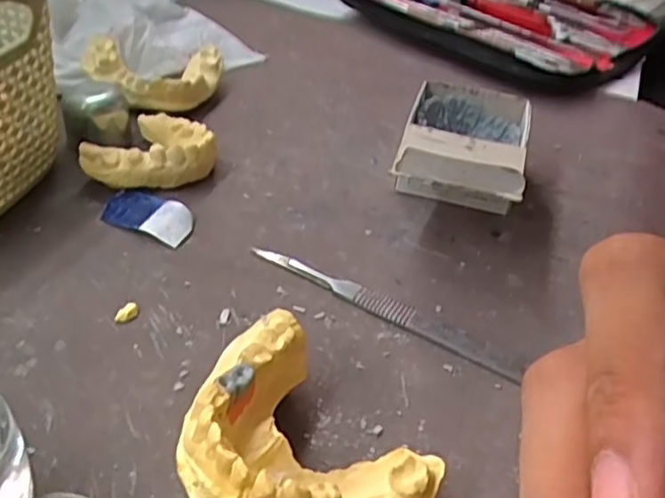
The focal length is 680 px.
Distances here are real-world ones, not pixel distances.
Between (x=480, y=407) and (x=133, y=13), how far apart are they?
0.302m

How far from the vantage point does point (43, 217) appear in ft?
0.929

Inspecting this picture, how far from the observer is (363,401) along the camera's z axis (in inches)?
8.79

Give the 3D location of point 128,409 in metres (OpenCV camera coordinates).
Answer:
(-0.064, 0.050, 0.212)

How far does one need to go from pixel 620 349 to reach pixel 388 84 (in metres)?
0.334

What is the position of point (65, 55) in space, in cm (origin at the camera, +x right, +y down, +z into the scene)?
(-14.6, -10.6, 37.1)

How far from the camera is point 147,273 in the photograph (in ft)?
0.864

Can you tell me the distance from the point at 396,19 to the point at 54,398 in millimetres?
370

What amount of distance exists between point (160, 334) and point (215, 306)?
2.3 centimetres

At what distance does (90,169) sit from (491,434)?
0.199 meters

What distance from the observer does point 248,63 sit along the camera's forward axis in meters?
0.424

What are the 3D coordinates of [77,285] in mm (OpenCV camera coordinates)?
(-96, 14, 254)

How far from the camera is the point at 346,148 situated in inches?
13.92

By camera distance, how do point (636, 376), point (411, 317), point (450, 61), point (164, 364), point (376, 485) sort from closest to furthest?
point (636, 376) < point (376, 485) < point (164, 364) < point (411, 317) < point (450, 61)

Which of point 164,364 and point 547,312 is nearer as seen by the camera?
point 164,364

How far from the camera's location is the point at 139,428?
0.679 ft

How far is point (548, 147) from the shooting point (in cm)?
37.0

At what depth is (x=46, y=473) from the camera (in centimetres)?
19.2

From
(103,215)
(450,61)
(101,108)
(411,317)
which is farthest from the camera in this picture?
(450,61)

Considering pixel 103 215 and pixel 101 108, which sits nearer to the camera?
pixel 103 215

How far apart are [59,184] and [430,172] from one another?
0.165 meters

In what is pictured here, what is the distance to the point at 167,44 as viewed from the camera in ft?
1.308

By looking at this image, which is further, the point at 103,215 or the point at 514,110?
the point at 514,110
